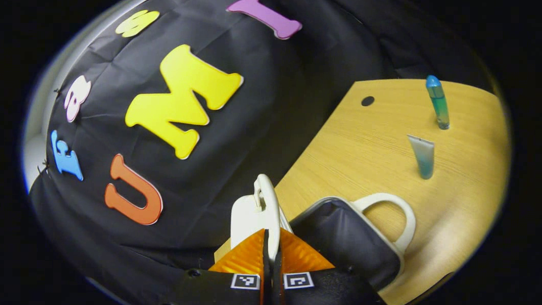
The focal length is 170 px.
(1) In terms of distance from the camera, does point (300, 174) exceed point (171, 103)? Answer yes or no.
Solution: yes
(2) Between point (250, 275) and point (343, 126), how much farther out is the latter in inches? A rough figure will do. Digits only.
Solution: 18
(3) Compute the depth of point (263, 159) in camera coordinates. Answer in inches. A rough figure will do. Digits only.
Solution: 20
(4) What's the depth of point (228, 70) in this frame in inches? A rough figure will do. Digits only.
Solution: 15
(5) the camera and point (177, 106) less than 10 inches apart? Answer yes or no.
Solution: no
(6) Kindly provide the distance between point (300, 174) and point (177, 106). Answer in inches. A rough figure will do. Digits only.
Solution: 18
